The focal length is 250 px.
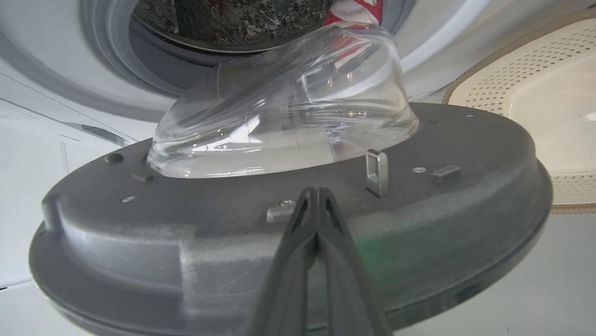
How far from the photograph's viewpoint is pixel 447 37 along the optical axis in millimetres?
315

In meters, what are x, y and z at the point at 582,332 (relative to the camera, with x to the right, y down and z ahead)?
(0.473, 0.270, 0.350)

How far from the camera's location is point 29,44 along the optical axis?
8.63 inches

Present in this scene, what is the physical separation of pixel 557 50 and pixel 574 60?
4.3cm

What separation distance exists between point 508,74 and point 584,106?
0.133m

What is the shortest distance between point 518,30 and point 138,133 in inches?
20.77

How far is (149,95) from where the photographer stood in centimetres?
32.5

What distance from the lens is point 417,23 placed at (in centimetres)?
29.5

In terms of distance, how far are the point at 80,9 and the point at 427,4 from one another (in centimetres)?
31.4

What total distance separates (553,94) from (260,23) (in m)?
0.478

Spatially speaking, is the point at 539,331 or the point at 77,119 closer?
the point at 77,119

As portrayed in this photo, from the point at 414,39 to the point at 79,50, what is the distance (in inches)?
14.35

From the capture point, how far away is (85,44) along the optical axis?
238 mm

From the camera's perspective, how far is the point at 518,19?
0.278m

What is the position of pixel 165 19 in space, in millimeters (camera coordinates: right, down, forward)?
(-169, -190, 341)

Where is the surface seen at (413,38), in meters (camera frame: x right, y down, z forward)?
(0.146, -0.163, 0.325)

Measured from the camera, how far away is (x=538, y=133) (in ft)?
1.376

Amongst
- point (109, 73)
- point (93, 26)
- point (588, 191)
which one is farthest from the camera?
point (588, 191)

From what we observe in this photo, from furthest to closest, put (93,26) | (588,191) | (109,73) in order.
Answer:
(588,191)
(109,73)
(93,26)

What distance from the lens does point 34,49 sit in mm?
225

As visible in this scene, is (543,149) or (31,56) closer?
(31,56)

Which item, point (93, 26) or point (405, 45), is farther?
point (405, 45)

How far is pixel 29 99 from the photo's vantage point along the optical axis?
0.265m
